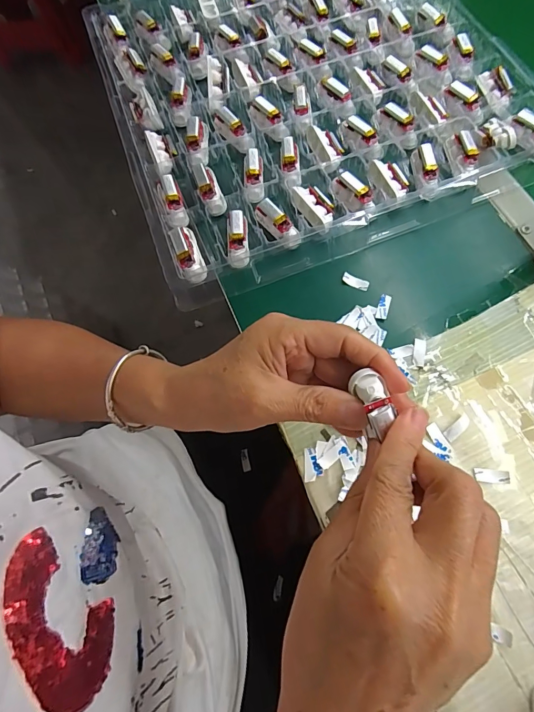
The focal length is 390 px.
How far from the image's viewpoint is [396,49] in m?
0.438

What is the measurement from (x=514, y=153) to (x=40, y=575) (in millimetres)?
530

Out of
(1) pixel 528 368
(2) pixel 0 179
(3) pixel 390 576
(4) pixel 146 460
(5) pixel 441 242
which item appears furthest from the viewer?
(2) pixel 0 179

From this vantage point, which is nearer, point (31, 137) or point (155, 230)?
point (155, 230)

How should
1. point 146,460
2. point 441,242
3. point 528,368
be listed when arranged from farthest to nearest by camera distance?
point 146,460 > point 441,242 > point 528,368

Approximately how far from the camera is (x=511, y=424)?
31.7 cm

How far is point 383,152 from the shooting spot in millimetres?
402

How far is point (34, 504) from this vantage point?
0.866 feet

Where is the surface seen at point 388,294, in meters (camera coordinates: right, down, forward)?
(0.121, -0.062, 0.365)

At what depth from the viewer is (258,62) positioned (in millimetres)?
463

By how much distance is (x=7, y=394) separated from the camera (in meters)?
0.322

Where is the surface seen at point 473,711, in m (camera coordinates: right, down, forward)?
(0.141, 0.235, 0.268)

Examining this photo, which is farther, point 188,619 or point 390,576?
point 188,619

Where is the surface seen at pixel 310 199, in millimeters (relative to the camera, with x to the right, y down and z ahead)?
(48, -168, 392)

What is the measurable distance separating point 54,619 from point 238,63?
0.568 meters

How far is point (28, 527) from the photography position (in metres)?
0.252

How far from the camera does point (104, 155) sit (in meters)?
1.481

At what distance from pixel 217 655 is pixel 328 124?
0.538m

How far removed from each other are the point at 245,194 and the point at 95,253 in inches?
44.33

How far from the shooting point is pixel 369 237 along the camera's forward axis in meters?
0.382

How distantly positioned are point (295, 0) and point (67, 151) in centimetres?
136.4

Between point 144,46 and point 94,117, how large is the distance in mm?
1258

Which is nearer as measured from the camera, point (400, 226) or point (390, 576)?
point (390, 576)
